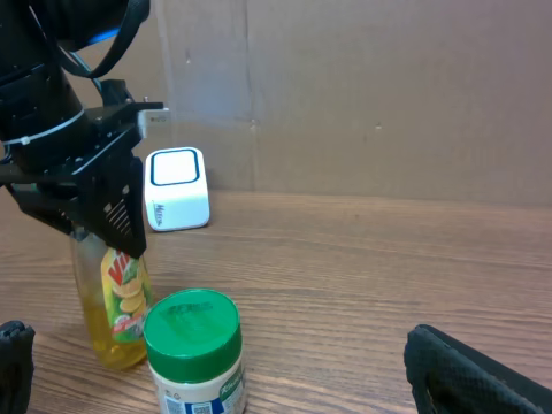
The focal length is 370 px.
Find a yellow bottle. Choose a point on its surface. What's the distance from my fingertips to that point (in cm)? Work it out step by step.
Where the fingertips would meet: at (227, 342), depth ≈ 9.5 cm
Yellow bottle: at (112, 277), depth ≈ 28.6 cm
Ahead = object depth - fingertip depth = 28.6 - 9.5 = 19.1 cm
Right of the fingertips ≈ -8.9 cm
Down from the fingertips ≈ 2.1 cm
Distance = sqrt(ahead^2 + right^2 + down^2) = sqrt(19.1^2 + (-8.9)^2 + 2.1^2) = 21.2 cm
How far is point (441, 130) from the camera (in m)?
0.531
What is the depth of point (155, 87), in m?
0.636
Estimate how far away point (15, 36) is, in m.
0.207
